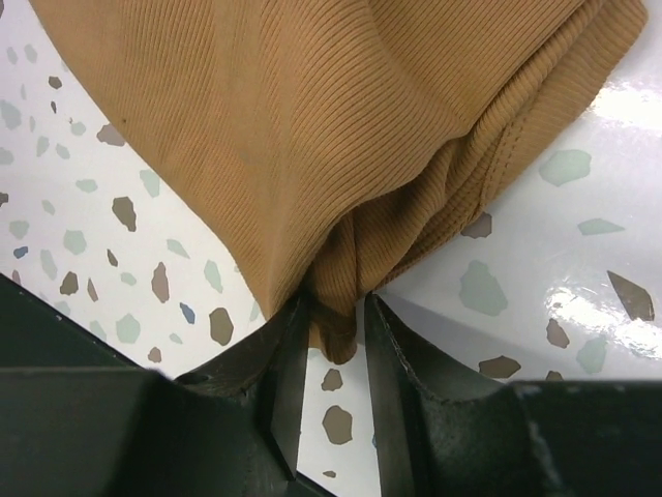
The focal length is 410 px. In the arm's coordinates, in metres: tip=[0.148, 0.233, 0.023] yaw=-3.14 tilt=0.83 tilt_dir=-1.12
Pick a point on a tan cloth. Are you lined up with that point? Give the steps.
Tan cloth: at (336, 135)
Going straight down, the gripper lands at: (335, 303)
Error right in the picture ≈ 0.018 m
Error up in the picture ≈ 0.054 m
Picture right, in the arm's axes = (cos(yaw), sin(yaw)) = (cos(-3.14), sin(-3.14)) = (-1.000, -0.002)
Picture up, in the arm's axes = (-sin(yaw), cos(yaw)) = (0.002, -1.000)
Move = error right * picture right + error up * picture up = 0.018 * (-1.000, -0.002) + 0.054 * (0.002, -1.000) = (-0.018, -0.054) m
Goal = tip + move = (0.148, 0.233) + (-0.018, -0.054) = (0.130, 0.179) m
Length of the move = sqrt((-0.018)^2 + (-0.054)^2) = 0.057 m
Lined up (within 0.02 m)? 0.057 >= 0.02, so no
